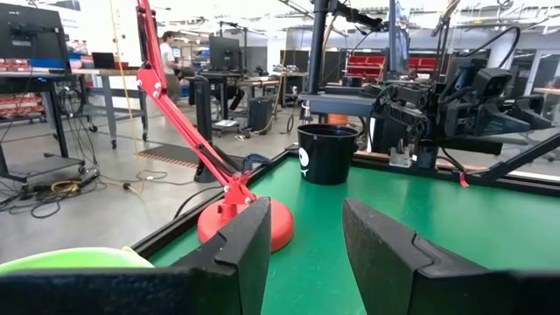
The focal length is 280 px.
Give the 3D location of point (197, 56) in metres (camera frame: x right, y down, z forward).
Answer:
(-1.590, -1.938, 5.261)

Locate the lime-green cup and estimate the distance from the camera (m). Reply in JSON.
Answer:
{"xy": [71, 259], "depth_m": 0.199}

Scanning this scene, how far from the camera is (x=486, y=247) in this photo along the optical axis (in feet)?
1.366

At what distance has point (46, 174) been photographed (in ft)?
9.212

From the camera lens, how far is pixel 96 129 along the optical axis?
437.0 centimetres

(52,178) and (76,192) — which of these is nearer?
(76,192)

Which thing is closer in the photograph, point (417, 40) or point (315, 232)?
point (315, 232)

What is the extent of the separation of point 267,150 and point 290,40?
9.183ft

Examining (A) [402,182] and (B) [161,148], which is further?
(B) [161,148]

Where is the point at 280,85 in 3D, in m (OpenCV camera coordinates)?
(-0.040, -1.392, 5.259)

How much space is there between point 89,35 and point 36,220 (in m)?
3.101

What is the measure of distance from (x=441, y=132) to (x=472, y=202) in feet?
0.585

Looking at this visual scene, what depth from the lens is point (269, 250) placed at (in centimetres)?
9.8

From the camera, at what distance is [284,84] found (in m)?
5.703

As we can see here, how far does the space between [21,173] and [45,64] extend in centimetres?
103.3

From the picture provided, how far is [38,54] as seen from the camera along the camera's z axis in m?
2.556

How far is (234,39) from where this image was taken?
4.674 m

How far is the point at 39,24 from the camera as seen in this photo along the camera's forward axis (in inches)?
99.70
